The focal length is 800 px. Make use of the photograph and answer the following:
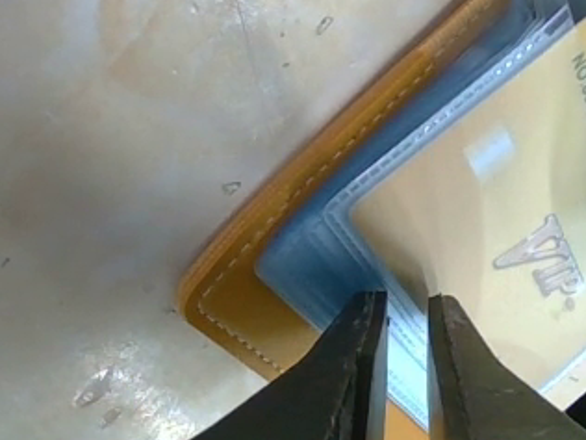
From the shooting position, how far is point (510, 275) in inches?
6.06

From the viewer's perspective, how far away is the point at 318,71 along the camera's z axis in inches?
4.89

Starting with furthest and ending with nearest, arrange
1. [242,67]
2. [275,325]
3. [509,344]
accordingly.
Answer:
[509,344] → [275,325] → [242,67]

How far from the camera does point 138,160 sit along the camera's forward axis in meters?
0.12

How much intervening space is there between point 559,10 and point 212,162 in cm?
6.2

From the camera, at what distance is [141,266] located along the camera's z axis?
0.12 metres

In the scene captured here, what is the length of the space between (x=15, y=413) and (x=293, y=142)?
5.9 centimetres

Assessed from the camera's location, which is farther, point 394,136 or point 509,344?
point 509,344

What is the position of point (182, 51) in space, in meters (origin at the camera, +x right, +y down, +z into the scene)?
(-0.015, -0.023, 0.111)

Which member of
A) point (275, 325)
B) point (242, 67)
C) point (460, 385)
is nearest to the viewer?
point (460, 385)

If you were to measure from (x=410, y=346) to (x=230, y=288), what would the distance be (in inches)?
1.67

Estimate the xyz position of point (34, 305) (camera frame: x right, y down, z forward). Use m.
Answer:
(-0.036, 0.012, 0.119)

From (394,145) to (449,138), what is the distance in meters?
0.01

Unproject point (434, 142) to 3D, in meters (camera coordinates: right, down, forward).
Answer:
(0.024, -0.013, 0.130)

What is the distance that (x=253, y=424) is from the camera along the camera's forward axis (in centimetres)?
8.6

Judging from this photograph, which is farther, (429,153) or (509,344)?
(509,344)

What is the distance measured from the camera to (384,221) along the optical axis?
135 mm

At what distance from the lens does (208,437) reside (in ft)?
0.27

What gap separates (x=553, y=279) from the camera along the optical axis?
0.526 ft

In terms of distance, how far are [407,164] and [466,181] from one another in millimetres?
13

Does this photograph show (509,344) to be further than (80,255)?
Yes

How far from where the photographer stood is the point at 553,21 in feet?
0.42

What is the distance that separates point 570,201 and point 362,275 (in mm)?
45
